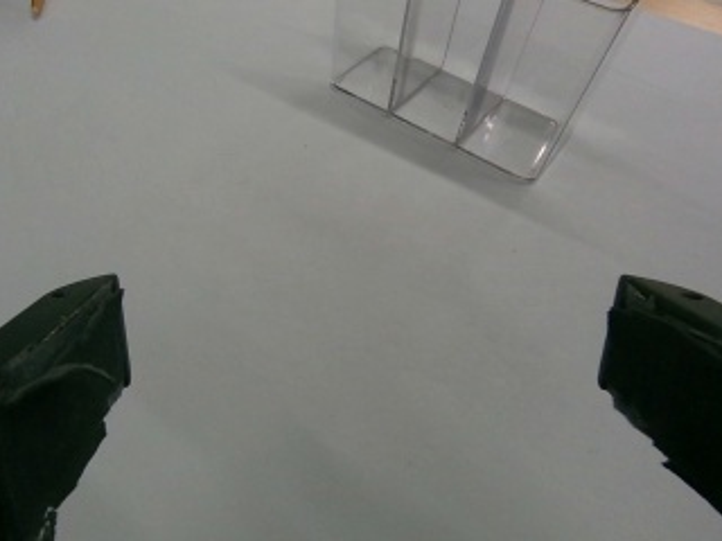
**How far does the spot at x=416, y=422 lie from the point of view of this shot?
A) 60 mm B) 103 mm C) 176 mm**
C)

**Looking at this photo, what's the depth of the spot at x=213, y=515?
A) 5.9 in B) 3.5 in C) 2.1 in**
A)

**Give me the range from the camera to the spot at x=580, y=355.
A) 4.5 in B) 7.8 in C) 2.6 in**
B)

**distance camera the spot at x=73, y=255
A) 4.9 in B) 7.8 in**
B)

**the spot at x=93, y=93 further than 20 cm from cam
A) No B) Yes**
B)

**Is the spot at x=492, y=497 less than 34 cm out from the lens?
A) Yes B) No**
A)

